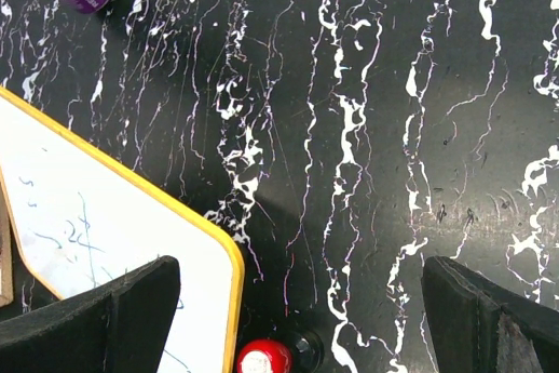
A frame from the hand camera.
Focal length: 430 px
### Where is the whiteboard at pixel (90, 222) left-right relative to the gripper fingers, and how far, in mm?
For the whiteboard at pixel (90, 222): 172 millimetres to the left.

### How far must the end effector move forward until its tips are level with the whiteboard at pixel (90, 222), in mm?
125 millimetres or so.

